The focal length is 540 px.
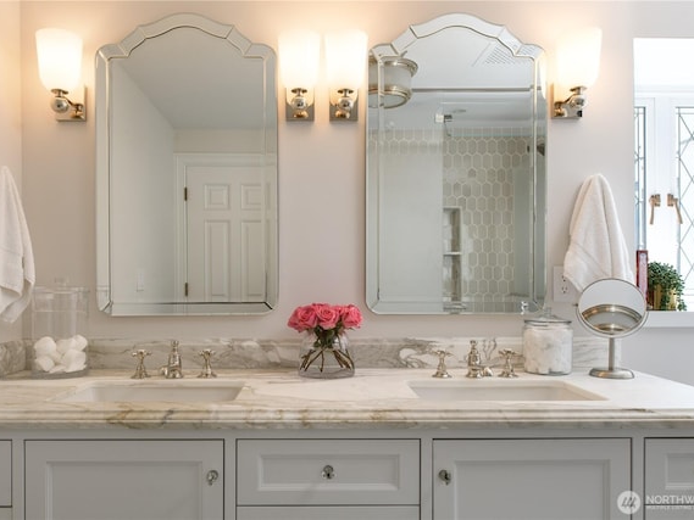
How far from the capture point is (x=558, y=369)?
170 centimetres

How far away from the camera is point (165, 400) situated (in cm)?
160

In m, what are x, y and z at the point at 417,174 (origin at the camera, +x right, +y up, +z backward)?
(0.24, 0.29, -1.83)

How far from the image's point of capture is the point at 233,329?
1.82m

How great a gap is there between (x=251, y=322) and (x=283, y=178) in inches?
19.6

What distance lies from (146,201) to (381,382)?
969 mm

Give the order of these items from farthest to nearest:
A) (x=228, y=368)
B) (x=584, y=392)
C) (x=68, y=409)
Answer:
(x=228, y=368)
(x=584, y=392)
(x=68, y=409)

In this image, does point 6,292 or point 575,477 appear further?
point 6,292

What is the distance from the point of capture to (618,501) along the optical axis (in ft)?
4.21

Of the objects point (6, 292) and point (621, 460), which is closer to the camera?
point (621, 460)

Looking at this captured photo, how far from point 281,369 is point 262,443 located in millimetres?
537

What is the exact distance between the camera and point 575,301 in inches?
73.0

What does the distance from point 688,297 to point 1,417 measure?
244 cm

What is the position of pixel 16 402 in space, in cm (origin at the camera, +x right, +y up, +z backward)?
(-81, -35, -131)

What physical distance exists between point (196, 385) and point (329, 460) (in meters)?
0.55

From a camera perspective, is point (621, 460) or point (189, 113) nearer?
point (621, 460)

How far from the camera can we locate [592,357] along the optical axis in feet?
6.00

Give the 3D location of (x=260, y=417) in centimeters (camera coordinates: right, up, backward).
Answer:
(-20, -36, -123)

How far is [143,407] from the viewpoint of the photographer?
127 cm

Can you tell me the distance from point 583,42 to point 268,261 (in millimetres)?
1248

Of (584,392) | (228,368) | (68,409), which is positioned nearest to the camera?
(68,409)

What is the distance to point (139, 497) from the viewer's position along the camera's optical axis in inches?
49.4

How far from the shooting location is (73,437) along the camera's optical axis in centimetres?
124
